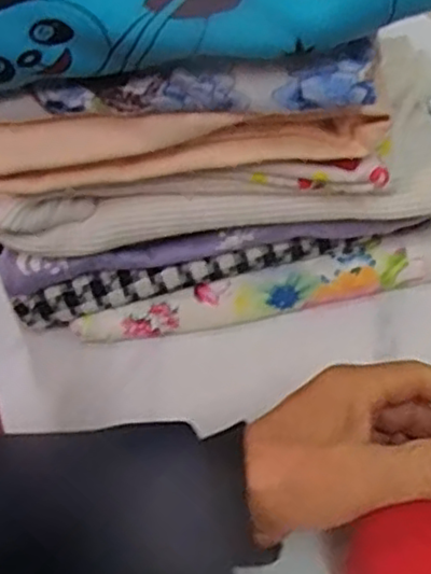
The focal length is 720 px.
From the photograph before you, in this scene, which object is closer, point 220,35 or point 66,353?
point 220,35

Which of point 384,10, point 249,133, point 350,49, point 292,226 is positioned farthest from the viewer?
point 292,226

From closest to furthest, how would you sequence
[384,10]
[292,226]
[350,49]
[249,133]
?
[384,10] → [350,49] → [249,133] → [292,226]

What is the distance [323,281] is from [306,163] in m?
0.100

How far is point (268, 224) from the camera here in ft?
1.438

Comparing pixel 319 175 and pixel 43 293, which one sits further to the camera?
pixel 43 293

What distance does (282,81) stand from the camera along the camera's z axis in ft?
1.104

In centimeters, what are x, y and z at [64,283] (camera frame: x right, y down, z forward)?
(-9.5, -0.3, 45.1)

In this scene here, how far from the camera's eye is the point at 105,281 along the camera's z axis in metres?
0.456

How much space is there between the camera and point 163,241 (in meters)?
0.445

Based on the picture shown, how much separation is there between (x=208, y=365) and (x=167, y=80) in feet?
0.640

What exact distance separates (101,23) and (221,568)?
0.251 m

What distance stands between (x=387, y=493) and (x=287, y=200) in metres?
0.182

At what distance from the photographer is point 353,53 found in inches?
12.92

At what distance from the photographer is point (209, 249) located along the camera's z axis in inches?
17.64

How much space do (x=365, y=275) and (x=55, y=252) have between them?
0.645 feet

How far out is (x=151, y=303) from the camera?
0.462 meters

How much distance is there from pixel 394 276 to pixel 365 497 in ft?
0.658

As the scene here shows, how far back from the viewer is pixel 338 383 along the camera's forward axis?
333mm

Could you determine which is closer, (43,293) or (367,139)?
(367,139)

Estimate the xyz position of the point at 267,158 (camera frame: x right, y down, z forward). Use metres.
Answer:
(0.029, -0.071, 0.390)

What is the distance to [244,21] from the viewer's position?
1.014 ft

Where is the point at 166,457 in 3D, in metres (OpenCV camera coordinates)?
(-0.023, 0.077, 0.337)
